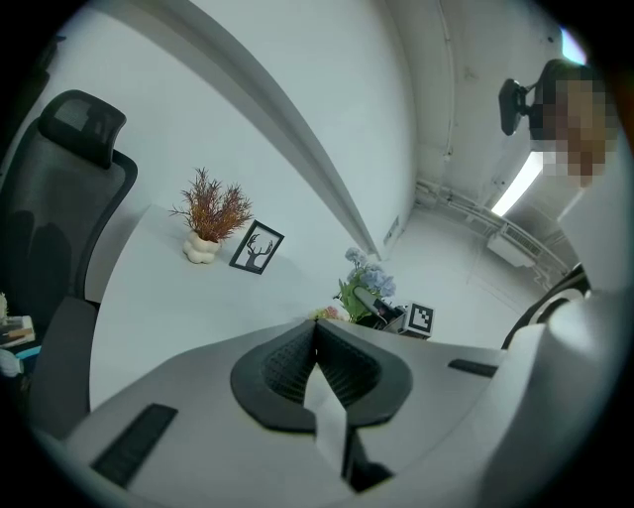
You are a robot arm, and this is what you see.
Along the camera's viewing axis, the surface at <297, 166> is 88.6 cm out.
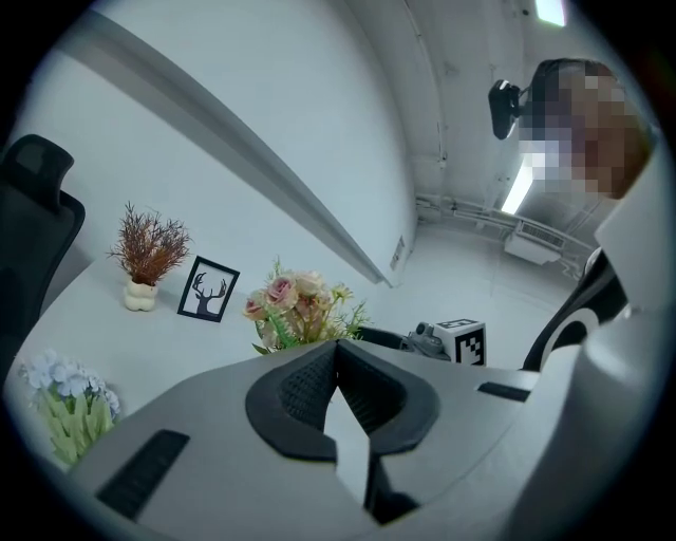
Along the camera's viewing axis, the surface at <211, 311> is 44.9 cm out.
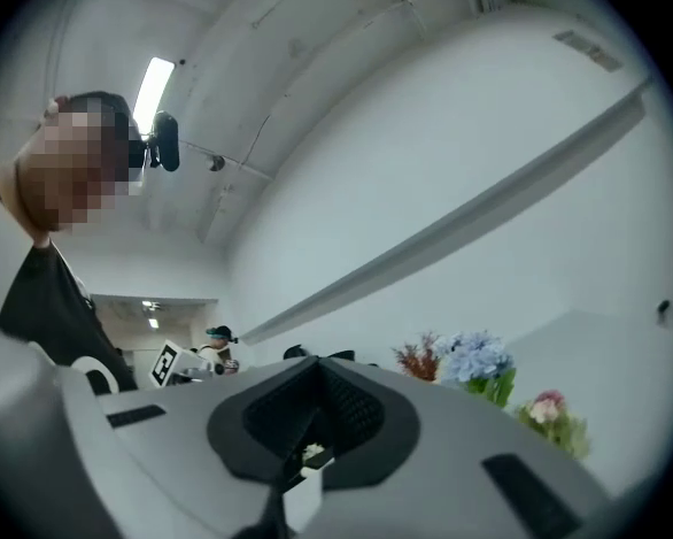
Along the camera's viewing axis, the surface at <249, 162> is 166.0 cm out.
